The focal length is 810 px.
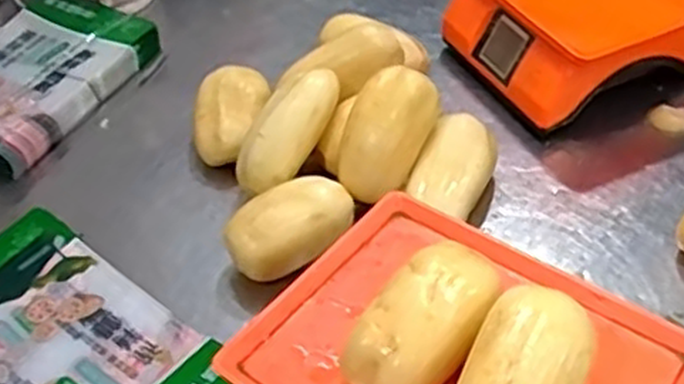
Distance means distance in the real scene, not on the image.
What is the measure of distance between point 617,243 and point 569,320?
0.340 m

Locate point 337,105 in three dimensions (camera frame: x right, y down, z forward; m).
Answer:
(-0.005, -0.100, 0.947)

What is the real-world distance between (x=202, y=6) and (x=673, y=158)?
0.751 m

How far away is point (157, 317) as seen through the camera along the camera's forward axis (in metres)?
0.769

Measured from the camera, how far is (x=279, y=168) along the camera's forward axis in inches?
35.19

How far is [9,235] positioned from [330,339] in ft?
1.341

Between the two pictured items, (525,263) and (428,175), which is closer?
(525,263)

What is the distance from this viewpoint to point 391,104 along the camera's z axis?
86.4 centimetres

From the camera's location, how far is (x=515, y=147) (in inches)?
38.53

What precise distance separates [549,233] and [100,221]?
0.513m

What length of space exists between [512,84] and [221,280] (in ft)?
1.382

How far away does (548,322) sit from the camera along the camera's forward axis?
543mm

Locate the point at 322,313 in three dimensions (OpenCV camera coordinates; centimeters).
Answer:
(-1.6, 10.0, 66.4)

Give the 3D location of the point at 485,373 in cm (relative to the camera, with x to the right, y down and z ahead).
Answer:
(9.3, 11.7, 52.2)

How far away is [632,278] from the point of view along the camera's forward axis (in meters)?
0.823

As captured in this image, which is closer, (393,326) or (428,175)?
(393,326)

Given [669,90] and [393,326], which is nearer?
[393,326]

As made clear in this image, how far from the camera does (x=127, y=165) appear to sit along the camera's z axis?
1.023 meters

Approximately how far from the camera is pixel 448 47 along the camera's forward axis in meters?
1.123

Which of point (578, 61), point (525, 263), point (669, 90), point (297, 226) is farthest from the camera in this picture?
point (669, 90)

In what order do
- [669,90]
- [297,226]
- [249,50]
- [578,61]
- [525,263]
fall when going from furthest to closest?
[249,50]
[669,90]
[578,61]
[297,226]
[525,263]

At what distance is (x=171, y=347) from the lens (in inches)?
29.37

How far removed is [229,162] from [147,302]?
8.98 inches
